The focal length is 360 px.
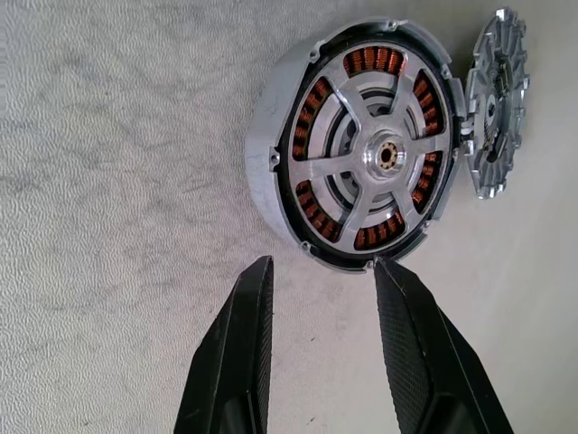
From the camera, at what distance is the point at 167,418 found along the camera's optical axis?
6.05 inches

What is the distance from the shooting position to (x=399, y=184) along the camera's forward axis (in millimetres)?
152

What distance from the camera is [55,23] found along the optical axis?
0.332ft

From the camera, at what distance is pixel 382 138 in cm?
13.9

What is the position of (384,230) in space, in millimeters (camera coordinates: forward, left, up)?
(158, -44, -6)

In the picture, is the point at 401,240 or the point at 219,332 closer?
the point at 219,332

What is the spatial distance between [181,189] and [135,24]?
5.5 cm

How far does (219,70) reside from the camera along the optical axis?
128 mm

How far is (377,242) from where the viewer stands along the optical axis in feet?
0.515

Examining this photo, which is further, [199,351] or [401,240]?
[401,240]

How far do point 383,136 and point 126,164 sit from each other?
3.74 inches

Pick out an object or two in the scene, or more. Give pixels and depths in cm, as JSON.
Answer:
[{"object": "motor housing", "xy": [361, 162], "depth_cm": 13.8}]

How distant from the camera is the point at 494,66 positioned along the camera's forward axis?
0.192m

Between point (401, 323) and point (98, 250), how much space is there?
10.2 centimetres

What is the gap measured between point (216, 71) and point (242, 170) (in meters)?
0.037

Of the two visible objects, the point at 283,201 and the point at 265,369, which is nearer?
the point at 265,369

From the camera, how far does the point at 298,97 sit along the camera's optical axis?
0.402 feet

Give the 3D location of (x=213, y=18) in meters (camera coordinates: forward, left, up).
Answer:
(0.122, 0.025, 0.068)
